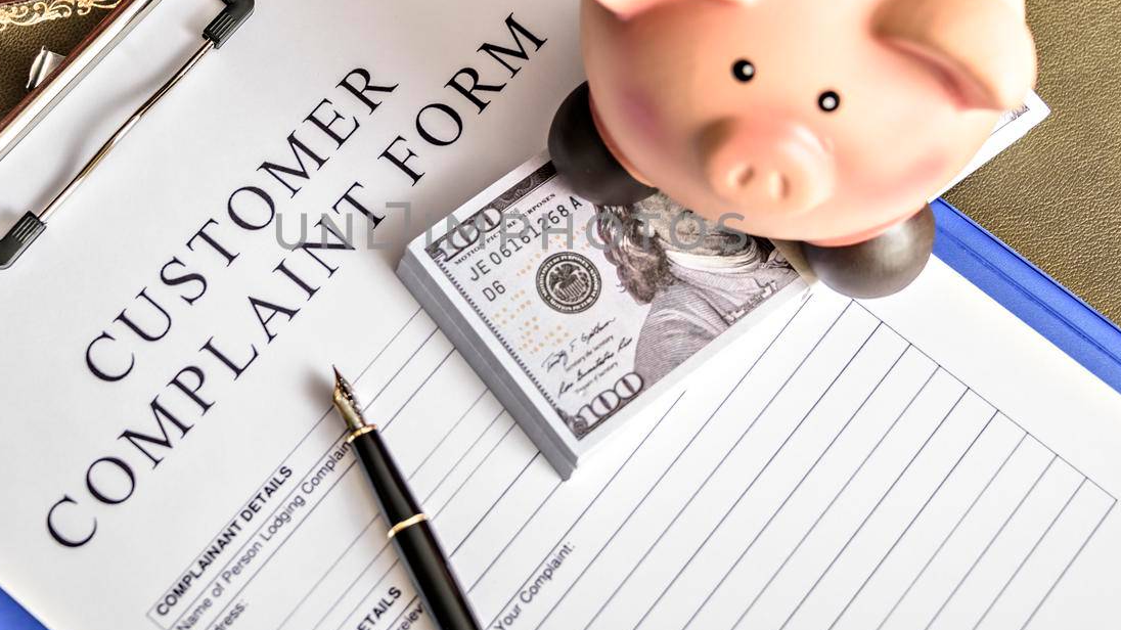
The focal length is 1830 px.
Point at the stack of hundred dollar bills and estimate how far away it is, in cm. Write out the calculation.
Position in the image: (601, 295)
Edge pixels: (444, 329), (1043, 119)
Size in pixels = √((1043 − 444)² + (329 − 119)²) = 635 px
Actual size ≈ 15.5 cm
Depth = focal length × actual size ÷ size in pixels = 1830 × 15.5 ÷ 635 = 44.7 cm
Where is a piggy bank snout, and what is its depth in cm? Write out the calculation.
Position in the image: (766, 166)
Edge pixels: (703, 151), (832, 181)
Size in pixels = √((832 − 703)² + (181 − 151)²) = 132 px
Actual size ≈ 2.6 cm
Depth = focal length × actual size ÷ size in pixels = 1830 × 2.6 ÷ 132 = 36.0 cm
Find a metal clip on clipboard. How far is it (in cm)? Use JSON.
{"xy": [64, 84], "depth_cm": 46.7}
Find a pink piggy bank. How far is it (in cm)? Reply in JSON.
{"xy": [799, 35], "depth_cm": 35.5}
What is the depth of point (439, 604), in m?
0.428
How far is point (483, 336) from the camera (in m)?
0.441
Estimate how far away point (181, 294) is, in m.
0.457
